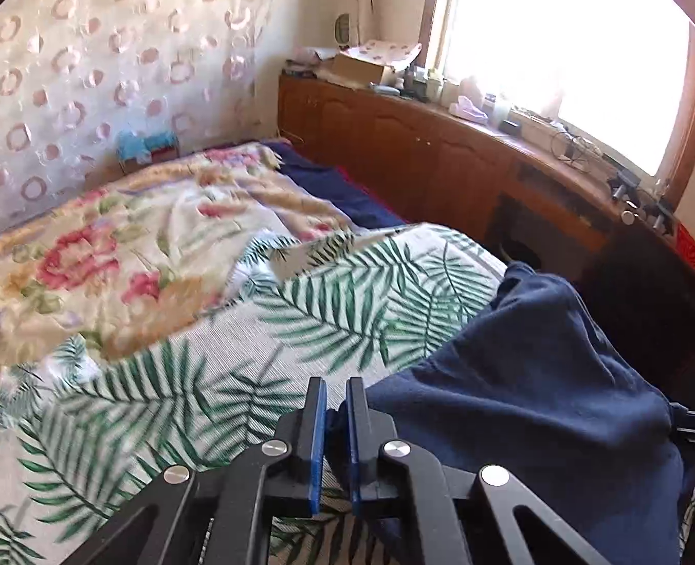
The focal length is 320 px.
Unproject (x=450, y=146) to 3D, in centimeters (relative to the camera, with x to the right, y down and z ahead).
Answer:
(40.8, -54.4, 113.8)

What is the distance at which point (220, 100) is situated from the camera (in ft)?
4.760

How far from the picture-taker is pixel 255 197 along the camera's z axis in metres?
0.834

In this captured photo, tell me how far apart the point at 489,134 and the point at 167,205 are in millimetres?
1092

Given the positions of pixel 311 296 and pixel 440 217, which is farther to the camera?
pixel 440 217

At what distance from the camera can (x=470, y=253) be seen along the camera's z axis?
12.00 inches

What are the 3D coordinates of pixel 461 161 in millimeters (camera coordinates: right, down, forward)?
(445, -481, 1130)

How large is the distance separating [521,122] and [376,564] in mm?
1567

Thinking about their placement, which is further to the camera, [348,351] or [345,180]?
[345,180]

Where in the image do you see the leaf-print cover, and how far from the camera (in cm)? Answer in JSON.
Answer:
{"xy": [221, 376], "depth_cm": 17.2}

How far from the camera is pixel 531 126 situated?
44.25 inches

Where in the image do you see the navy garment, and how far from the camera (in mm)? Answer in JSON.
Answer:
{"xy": [524, 402], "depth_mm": 154}

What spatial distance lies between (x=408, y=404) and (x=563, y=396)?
10.7 centimetres

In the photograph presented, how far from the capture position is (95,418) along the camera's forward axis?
132mm

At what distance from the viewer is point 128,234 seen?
64.9 centimetres

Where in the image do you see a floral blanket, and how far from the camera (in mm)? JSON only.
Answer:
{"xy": [103, 253], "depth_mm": 587}

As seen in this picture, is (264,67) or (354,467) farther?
(264,67)

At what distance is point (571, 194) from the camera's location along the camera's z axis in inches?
34.74

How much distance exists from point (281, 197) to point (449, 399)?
78.2 centimetres

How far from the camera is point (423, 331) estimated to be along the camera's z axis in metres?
0.222

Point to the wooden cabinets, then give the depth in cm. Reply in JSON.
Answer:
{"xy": [396, 140], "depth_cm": 129.8}
